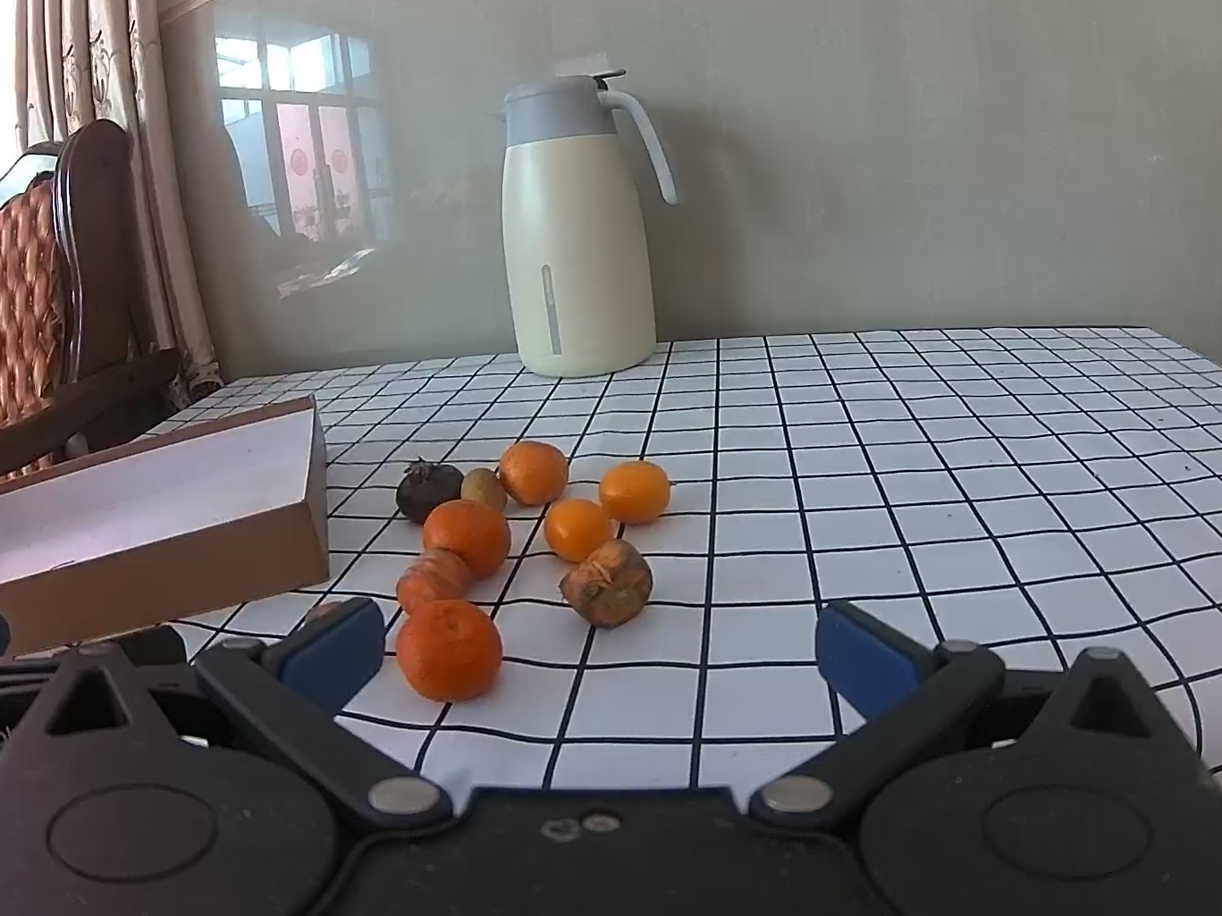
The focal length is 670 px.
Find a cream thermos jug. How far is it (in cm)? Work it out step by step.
Position in the image: (576, 250)
Edges: (502, 225), (643, 225)
Apparent size = 643 - 502 = 141 px
Actual size ≈ 12.7 cm
Depth = focal length · actual size / apparent size = 670 · 12.7 / 141 = 60.3 cm
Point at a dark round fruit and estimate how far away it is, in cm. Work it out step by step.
Position in the image: (427, 483)
Edges: (398, 507), (455, 466)
Apparent size = √((455 - 398)² + (507 - 466)²) = 70 px
Actual size ≈ 4.1 cm
Depth = focal length · actual size / apparent size = 670 · 4.1 / 70 = 39.2 cm
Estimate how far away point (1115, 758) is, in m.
0.05
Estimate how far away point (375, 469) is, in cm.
46.2
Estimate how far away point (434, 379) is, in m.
0.65
